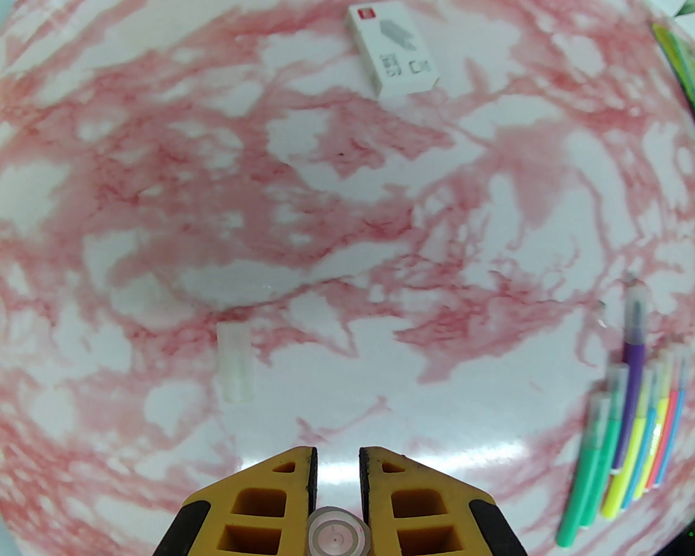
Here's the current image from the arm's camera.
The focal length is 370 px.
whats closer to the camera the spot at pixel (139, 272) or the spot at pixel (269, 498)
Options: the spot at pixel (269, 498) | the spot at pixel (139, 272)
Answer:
the spot at pixel (269, 498)
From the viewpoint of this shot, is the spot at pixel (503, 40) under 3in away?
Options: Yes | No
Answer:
No
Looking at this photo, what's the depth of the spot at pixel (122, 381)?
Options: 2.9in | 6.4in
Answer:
6.4in
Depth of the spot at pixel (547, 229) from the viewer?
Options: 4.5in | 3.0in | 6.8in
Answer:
6.8in
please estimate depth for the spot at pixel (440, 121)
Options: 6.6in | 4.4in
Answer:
6.6in
